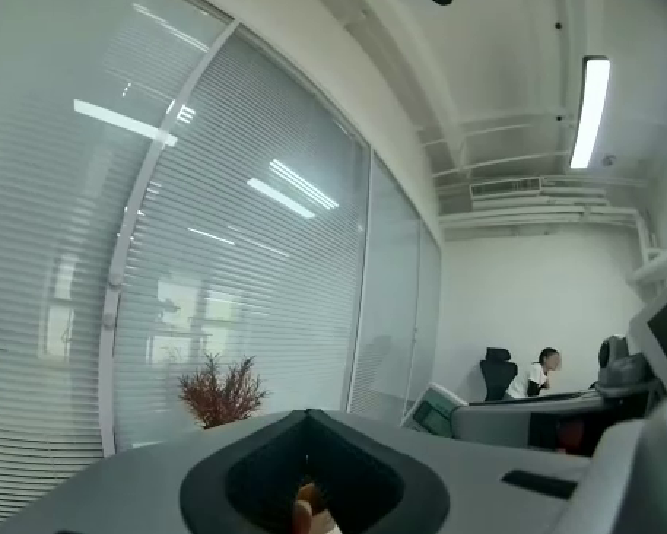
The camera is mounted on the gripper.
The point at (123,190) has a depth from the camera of 41.2 centimetres.
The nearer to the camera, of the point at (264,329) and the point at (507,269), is the point at (264,329).
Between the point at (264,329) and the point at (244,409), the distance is 31.4 centimetres.
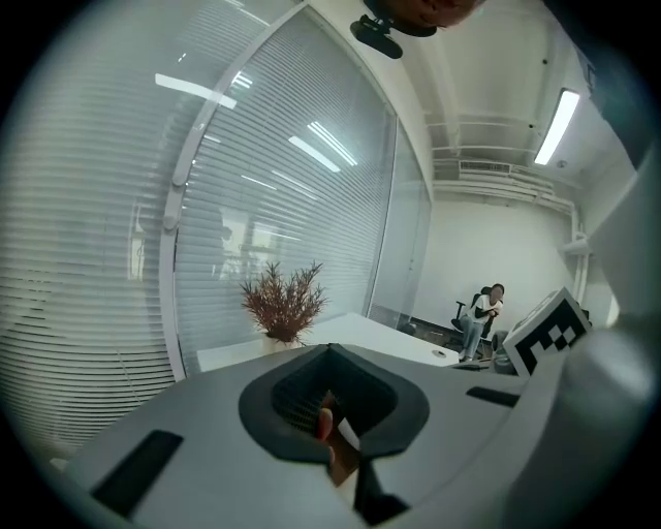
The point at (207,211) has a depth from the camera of 32.0 centimetres.
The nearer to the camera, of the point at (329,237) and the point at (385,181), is the point at (329,237).
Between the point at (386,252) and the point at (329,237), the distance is 64.8 centimetres.
